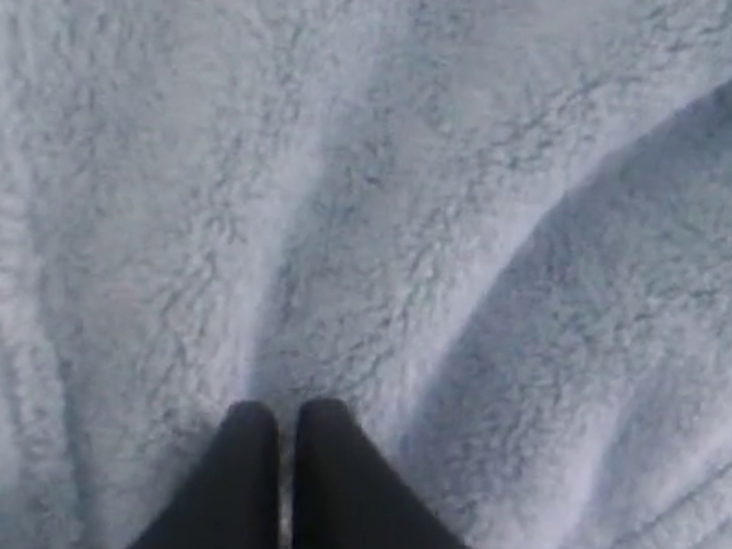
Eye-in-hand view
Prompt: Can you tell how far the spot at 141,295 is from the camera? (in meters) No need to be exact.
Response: 0.12 m

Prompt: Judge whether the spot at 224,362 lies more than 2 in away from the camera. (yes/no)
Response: Yes

